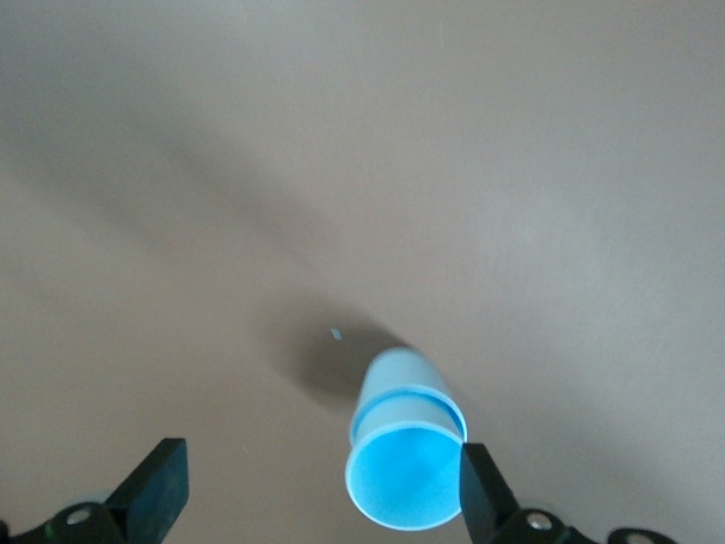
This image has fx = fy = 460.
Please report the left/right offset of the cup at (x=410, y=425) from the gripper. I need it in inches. 1.6 inches right
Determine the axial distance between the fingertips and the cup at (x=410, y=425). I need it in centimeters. 8.9 centimeters
